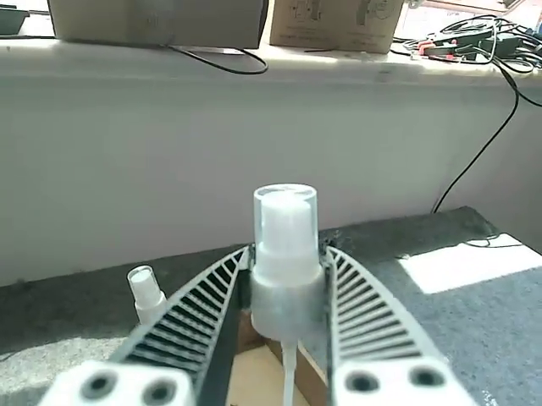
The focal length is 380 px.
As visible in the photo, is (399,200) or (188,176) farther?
(399,200)

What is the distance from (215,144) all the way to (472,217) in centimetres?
51.3

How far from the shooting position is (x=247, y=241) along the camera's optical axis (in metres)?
0.56

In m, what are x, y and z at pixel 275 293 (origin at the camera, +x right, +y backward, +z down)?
(0.002, -0.121, 0.029)

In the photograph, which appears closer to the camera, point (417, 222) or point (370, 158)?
point (370, 158)

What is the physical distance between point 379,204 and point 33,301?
507 millimetres

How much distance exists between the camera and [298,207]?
0.386ft

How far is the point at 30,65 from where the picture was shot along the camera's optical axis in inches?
12.72

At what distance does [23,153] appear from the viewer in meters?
0.38

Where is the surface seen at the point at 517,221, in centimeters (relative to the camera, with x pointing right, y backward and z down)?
(55.4, -85.8, 4.1)

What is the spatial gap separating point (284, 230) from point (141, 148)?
1.155 feet

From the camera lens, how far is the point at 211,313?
10.3 centimetres

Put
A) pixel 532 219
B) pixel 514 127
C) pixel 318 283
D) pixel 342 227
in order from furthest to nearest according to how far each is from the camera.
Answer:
1. pixel 532 219
2. pixel 514 127
3. pixel 342 227
4. pixel 318 283

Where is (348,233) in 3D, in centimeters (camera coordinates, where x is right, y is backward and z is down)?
(12.5, -61.2, 5.0)

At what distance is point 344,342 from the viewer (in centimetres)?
9.0

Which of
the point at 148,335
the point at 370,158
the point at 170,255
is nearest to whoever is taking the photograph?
the point at 148,335

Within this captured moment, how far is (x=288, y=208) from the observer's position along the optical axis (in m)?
0.12

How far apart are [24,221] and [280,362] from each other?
0.31 metres

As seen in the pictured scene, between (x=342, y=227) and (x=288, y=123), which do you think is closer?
(x=288, y=123)

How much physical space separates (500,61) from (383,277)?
36.8 cm

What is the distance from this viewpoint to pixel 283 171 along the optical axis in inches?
20.72

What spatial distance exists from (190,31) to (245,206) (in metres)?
0.25

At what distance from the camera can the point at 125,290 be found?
45.4 cm
